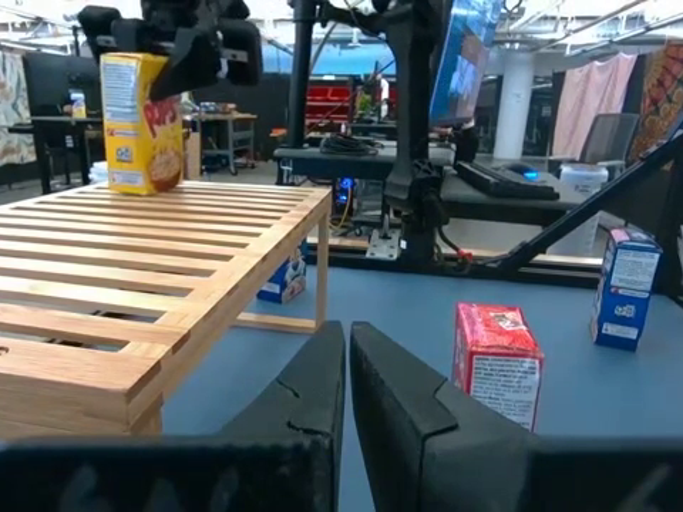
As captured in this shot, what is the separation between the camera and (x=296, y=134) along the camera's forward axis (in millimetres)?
1279

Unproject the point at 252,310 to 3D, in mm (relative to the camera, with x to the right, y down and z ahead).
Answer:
(-116, 71, 588)

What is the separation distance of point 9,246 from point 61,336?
0.134 meters

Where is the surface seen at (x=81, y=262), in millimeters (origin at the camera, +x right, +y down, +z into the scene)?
(-142, 3, 241)

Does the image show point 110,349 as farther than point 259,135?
No

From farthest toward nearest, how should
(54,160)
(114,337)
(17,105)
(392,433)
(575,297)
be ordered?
(17,105), (54,160), (575,297), (114,337), (392,433)

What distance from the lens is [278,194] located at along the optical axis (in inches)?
18.06

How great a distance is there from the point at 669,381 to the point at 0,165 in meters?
6.451

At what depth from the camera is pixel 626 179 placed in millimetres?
699

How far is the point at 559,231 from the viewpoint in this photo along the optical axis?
724mm

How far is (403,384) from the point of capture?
74 millimetres

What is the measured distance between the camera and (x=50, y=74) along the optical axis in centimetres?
388.6

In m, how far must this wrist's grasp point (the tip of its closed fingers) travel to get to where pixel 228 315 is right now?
0.116

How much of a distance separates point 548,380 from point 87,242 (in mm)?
435

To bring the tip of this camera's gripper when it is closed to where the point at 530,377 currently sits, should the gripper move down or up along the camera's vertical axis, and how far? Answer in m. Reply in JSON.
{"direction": "down", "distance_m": 0.050}

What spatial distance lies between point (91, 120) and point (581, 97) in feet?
16.766

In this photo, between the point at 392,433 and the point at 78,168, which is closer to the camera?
the point at 392,433

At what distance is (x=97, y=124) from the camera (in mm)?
3959

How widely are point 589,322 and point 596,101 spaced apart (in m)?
5.530

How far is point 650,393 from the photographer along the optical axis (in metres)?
0.463

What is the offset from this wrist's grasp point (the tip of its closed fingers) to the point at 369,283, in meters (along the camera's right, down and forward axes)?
(0.039, 0.022, 0.600)

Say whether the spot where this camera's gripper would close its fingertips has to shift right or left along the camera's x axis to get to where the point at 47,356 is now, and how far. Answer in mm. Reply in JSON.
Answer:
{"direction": "left", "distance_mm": 99}

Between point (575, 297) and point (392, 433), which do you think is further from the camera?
point (575, 297)

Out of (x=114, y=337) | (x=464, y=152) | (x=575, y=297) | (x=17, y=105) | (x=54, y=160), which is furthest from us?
(x=17, y=105)

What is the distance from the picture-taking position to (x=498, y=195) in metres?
1.142

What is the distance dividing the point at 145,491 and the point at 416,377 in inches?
1.96

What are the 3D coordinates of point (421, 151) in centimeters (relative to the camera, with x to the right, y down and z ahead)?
(12.2, -16.1, 72.4)
